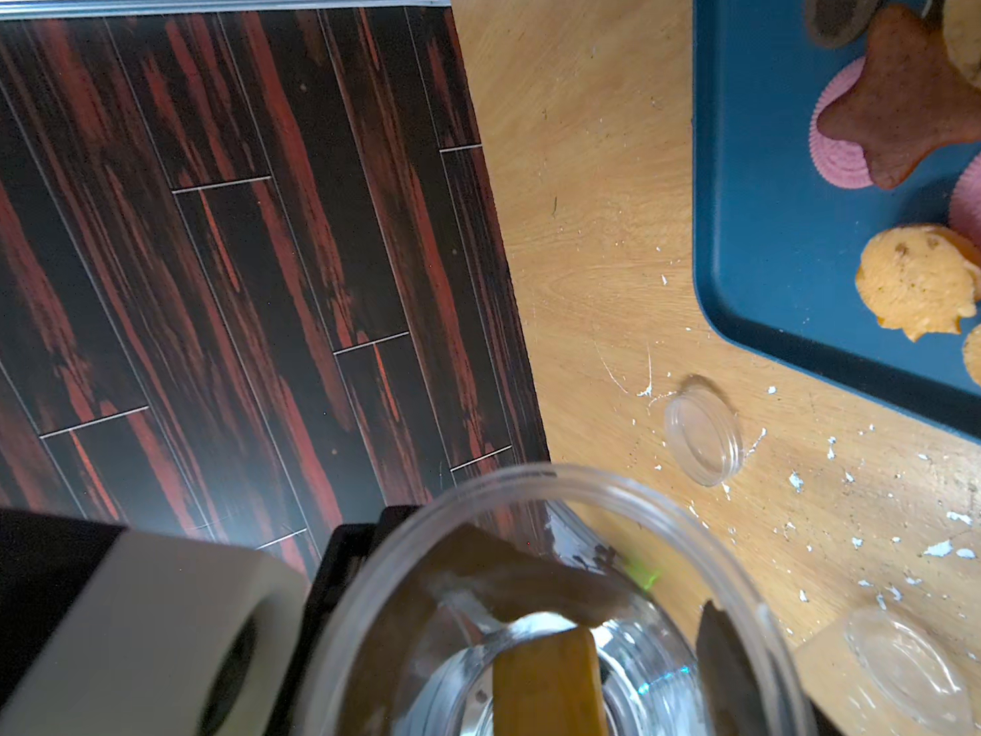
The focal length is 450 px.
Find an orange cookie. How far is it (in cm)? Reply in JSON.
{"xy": [920, 274], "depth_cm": 15.9}
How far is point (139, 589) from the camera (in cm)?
6.3
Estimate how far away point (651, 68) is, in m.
0.275
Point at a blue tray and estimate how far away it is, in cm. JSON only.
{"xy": [783, 230], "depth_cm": 22.0}
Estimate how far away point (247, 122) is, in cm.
56.9
